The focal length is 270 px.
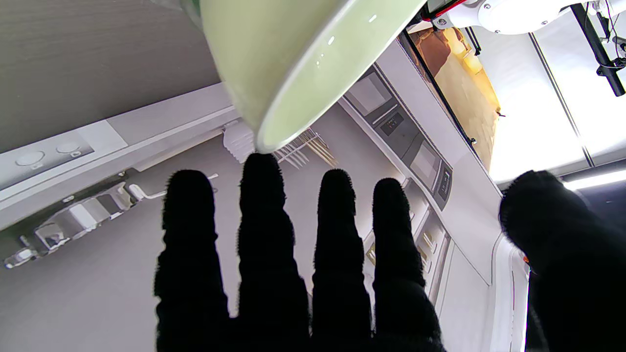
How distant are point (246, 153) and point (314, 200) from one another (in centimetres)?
17.5

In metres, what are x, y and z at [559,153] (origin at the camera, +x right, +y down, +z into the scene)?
(3.185, -0.268, 3.506)

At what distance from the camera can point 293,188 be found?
567 mm

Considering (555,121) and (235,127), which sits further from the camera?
(555,121)

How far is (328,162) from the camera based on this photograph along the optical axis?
669mm

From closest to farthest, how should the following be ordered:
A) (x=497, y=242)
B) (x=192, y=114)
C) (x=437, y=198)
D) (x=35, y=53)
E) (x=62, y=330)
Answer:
1. (x=35, y=53)
2. (x=62, y=330)
3. (x=192, y=114)
4. (x=437, y=198)
5. (x=497, y=242)

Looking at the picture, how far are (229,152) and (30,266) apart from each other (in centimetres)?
31.5

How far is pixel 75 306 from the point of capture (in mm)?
334

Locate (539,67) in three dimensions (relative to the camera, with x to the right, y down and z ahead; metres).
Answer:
(2.721, -1.317, 3.267)

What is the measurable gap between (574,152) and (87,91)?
4.718m

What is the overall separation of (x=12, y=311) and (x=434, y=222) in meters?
0.935

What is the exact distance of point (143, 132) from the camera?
1.507ft

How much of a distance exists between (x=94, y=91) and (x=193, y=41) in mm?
146

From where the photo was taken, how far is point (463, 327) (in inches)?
29.16

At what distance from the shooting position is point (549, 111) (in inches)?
134.26

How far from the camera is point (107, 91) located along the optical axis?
0.365 meters

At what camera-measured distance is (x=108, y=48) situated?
0.296 metres

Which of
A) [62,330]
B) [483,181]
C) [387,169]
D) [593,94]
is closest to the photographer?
[62,330]

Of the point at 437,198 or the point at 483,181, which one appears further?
the point at 483,181

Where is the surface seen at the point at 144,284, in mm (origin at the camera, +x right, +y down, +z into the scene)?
(-250, 158, 377)

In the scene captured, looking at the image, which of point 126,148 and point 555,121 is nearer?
point 126,148

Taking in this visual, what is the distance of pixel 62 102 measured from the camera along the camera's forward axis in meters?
0.329

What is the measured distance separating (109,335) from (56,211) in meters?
0.181
